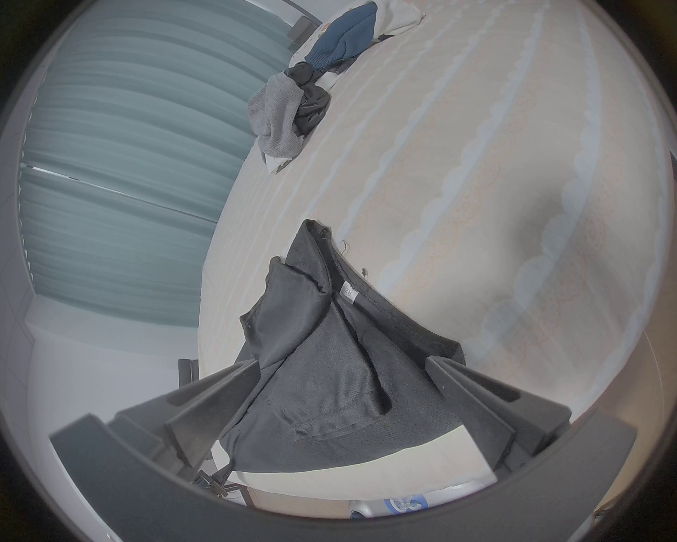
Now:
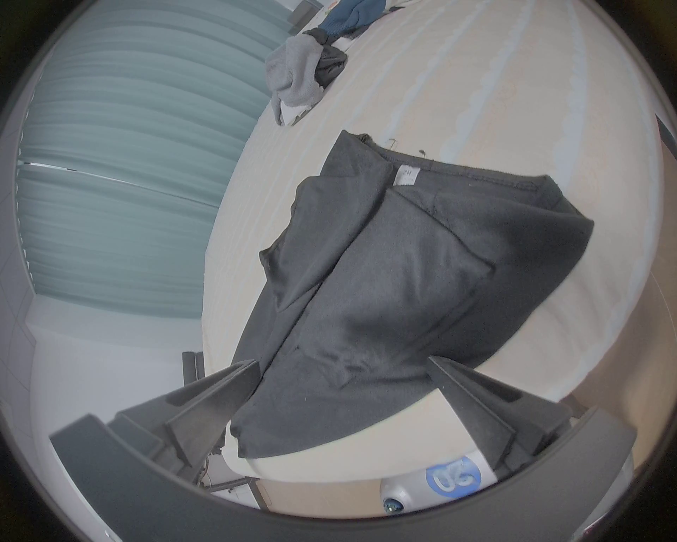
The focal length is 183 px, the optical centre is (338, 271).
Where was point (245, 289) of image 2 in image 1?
[232, 329]
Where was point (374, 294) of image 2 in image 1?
[315, 389]
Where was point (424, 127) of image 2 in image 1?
[373, 239]
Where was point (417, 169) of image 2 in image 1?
[356, 292]
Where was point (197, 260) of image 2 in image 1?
[193, 272]
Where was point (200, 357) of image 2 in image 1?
[195, 366]
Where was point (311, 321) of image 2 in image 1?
[278, 386]
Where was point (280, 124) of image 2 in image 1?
[266, 166]
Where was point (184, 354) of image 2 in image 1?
[180, 361]
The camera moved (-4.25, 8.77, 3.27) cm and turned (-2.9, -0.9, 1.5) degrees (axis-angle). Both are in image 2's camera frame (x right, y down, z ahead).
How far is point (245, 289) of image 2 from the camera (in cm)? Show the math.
In image 1: (232, 329)
Lens distortion: too large to triangulate
Depth by eye: about 37.8 cm
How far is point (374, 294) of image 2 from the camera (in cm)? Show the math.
In image 1: (315, 389)
Lens distortion: too large to triangulate
Depth by eye: about 12.8 cm
